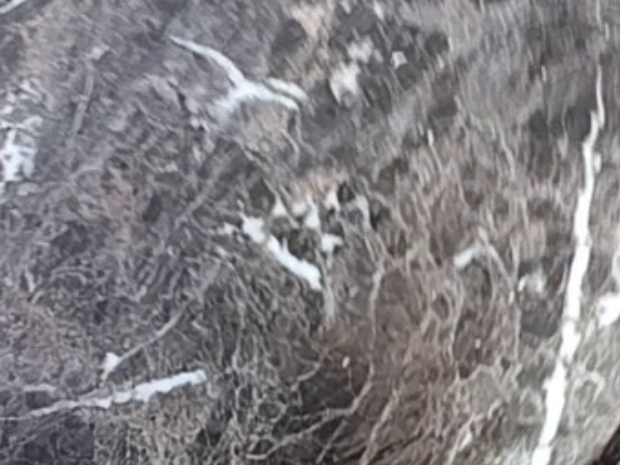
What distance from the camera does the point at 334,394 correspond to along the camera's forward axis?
21.3 cm

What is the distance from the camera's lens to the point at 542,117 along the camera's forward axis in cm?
21.5

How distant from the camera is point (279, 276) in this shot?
227 mm

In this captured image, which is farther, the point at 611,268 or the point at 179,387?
the point at 179,387

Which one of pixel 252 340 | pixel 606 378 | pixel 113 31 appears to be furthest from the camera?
pixel 113 31

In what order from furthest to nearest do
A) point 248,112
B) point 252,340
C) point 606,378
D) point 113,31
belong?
point 113,31
point 248,112
point 252,340
point 606,378

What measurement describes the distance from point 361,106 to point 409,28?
3.8 cm

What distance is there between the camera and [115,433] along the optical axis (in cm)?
23.0

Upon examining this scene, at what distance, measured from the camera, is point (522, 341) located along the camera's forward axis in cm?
20.0

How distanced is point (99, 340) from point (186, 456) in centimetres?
5.9

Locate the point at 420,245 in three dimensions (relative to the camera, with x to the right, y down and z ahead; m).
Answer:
(0.039, 0.005, 0.216)

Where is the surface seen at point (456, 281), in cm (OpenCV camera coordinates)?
(5.0, 1.7, 21.0)

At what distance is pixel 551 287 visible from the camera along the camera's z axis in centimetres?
20.2

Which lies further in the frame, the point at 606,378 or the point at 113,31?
the point at 113,31

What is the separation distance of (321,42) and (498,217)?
0.328ft

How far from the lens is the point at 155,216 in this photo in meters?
0.25

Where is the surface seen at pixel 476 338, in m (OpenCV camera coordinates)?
(0.056, 0.036, 0.205)

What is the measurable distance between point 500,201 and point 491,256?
20 millimetres

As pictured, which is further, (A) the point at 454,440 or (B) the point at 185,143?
(B) the point at 185,143

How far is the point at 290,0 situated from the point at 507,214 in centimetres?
12.8

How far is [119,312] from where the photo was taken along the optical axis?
0.24m

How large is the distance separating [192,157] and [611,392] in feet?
0.59

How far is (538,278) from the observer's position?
203 millimetres
